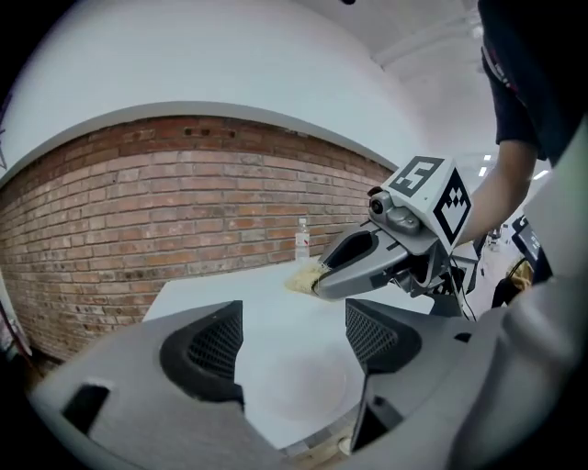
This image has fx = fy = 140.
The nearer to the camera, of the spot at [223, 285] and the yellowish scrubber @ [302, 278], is the yellowish scrubber @ [302, 278].
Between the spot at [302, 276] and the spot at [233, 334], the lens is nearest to the spot at [233, 334].
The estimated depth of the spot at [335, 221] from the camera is 0.858 m.
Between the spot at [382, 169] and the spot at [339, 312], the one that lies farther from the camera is the spot at [382, 169].
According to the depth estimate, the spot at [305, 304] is 0.380 m from the camera.
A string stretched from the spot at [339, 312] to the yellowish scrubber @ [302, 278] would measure 0.279 m.
